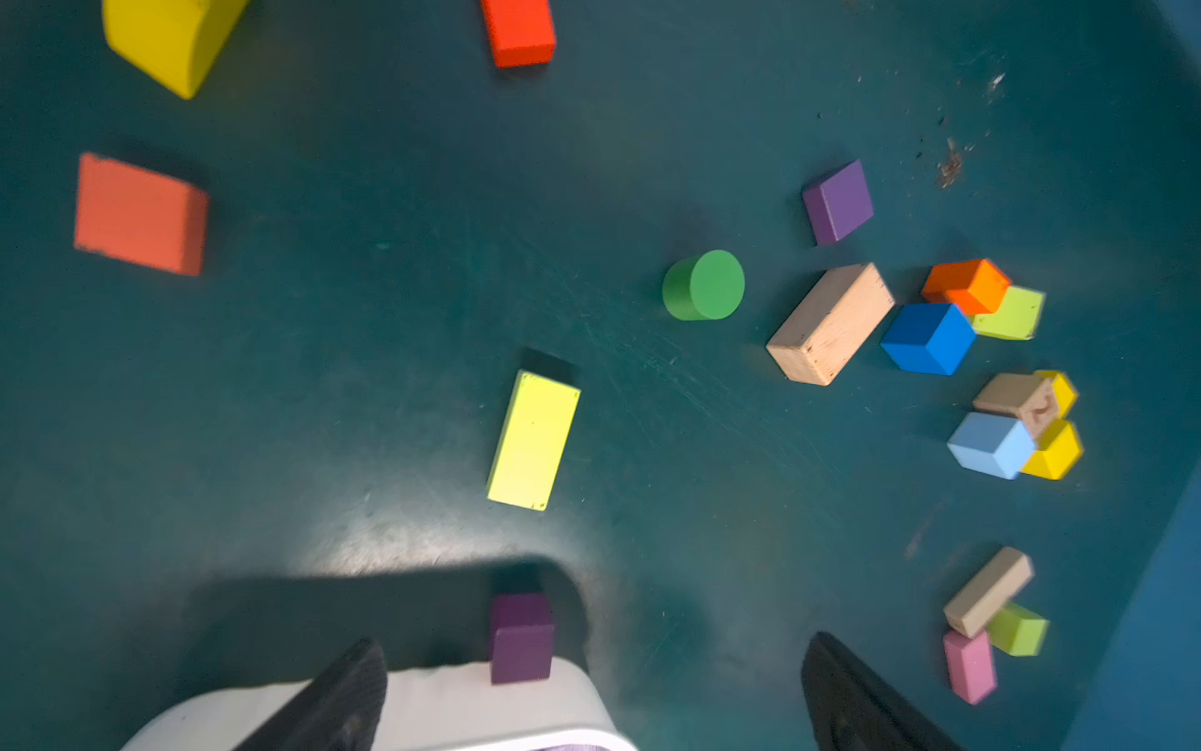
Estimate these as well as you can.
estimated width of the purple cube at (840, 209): 3.3 cm
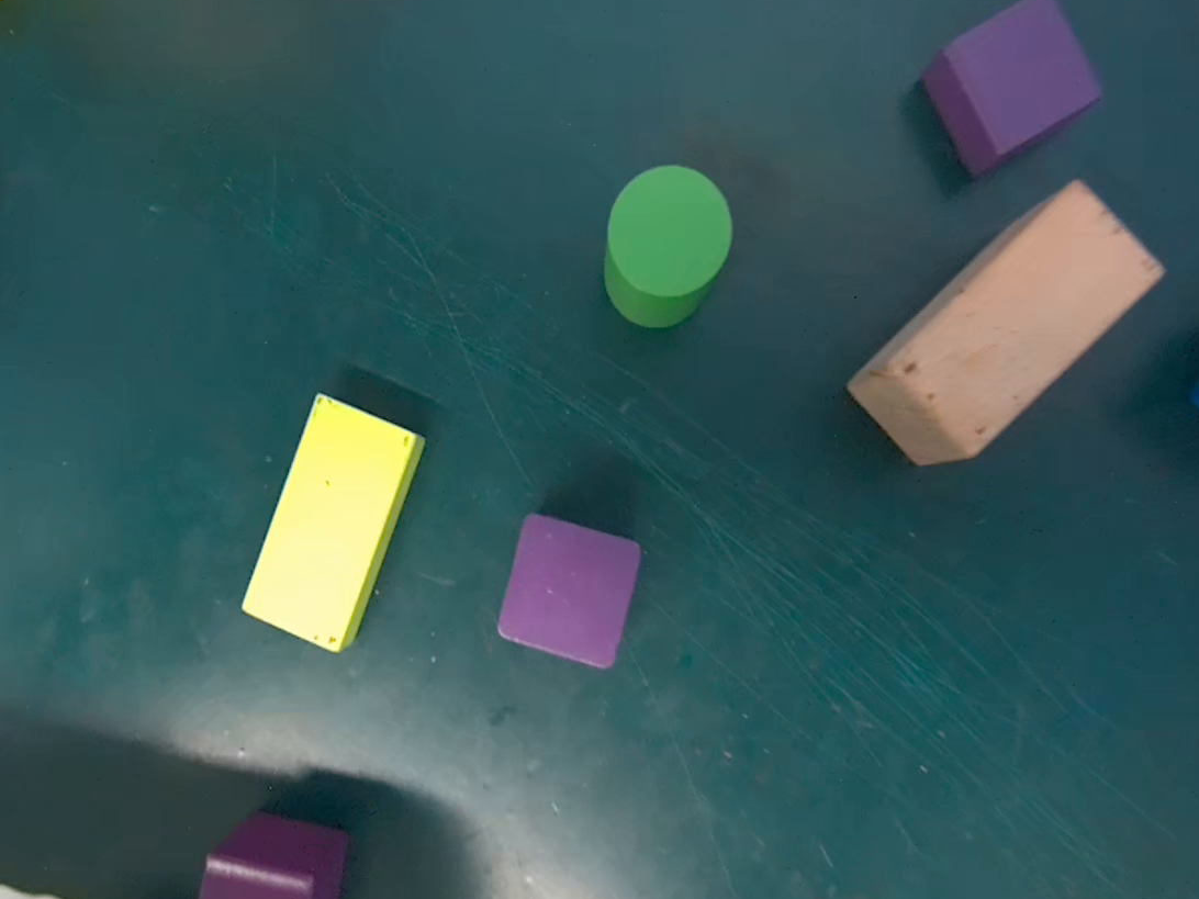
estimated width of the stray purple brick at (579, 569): 2.9 cm
